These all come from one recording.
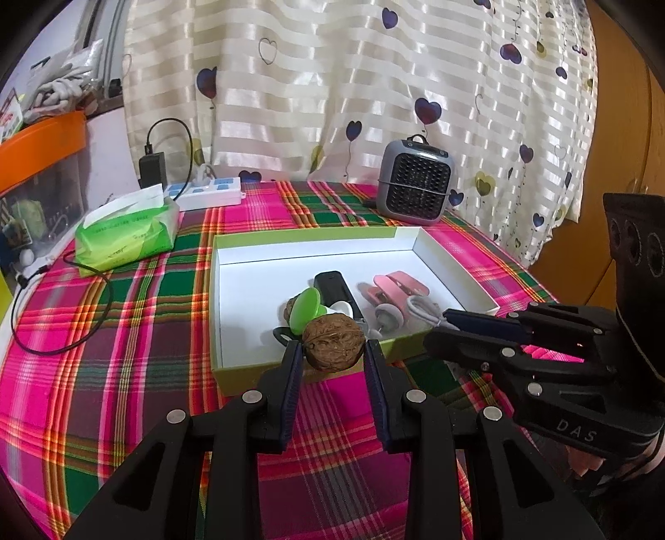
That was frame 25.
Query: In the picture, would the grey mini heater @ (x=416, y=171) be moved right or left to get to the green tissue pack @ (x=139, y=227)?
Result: left
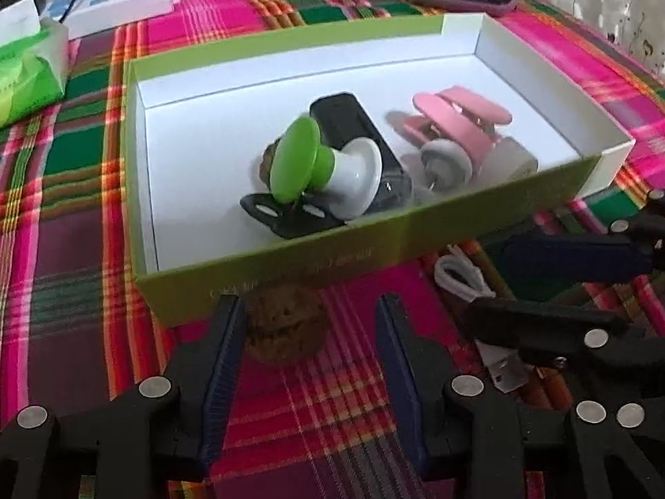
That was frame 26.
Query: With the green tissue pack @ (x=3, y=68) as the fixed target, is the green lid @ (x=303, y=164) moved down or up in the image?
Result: up
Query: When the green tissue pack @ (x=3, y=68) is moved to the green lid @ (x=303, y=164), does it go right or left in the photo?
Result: right
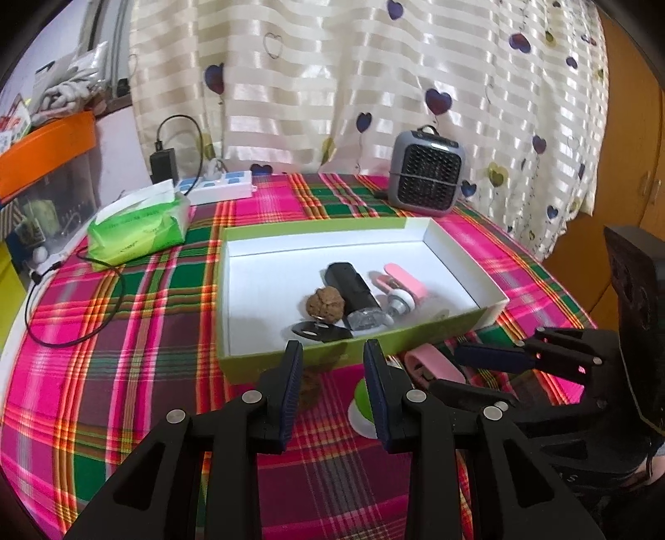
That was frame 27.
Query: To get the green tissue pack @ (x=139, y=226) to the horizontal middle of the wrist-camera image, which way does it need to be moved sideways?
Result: right
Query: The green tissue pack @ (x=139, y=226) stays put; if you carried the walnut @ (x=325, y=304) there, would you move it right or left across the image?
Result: left
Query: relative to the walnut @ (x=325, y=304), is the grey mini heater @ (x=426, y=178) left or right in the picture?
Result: right
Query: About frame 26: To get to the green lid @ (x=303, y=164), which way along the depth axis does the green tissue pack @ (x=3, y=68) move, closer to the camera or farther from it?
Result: closer
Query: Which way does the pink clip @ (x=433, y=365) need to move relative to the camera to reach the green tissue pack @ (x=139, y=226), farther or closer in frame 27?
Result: farther
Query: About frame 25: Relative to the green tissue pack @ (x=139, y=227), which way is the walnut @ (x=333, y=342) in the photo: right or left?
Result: right
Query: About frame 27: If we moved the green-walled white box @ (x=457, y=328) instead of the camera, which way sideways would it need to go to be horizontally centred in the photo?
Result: left
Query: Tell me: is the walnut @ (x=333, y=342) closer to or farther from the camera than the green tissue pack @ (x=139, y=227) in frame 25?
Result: closer
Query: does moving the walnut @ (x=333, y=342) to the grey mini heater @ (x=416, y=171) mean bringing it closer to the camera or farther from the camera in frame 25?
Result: farther
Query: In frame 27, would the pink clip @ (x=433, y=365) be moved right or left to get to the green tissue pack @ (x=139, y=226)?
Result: left
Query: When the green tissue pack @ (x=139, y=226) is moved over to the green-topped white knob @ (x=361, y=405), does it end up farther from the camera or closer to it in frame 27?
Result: closer
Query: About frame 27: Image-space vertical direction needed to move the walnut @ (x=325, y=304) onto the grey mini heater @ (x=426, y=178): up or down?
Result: up
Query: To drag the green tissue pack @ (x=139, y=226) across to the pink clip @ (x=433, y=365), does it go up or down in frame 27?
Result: down
